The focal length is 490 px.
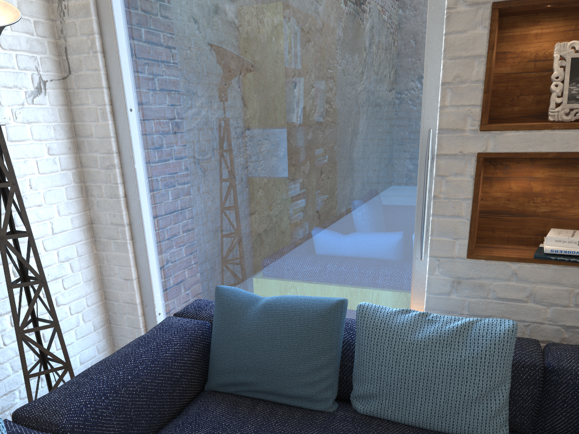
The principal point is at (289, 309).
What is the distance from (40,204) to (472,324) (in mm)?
2029

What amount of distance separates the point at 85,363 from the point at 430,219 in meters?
1.98

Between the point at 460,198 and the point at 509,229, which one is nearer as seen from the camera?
the point at 460,198

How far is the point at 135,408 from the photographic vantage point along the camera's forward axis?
5.23ft

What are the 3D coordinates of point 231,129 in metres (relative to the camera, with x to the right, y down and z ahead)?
(-0.27, -0.83, 2.28)

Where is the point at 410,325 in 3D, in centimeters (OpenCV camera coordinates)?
(40, 6, 162)

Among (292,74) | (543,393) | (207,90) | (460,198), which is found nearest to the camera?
(543,393)

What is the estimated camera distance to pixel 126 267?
2.68m

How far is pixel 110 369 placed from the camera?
5.30ft

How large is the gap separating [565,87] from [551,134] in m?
0.16

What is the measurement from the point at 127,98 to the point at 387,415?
1.91 metres

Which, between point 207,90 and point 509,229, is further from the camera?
point 207,90

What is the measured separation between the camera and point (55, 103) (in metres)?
2.39

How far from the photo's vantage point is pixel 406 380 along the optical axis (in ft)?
5.25

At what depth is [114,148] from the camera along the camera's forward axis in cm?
246

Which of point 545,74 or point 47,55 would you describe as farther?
point 47,55

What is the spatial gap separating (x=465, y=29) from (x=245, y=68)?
0.97m

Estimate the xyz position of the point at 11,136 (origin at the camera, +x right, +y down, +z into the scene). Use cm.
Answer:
(-124, -77, 219)

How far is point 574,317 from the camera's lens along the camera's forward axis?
1734 mm

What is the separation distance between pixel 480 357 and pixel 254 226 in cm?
130

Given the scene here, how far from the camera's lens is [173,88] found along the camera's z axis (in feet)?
7.60

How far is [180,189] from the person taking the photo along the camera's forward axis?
250cm

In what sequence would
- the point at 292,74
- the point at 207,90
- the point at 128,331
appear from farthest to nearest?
the point at 128,331, the point at 207,90, the point at 292,74
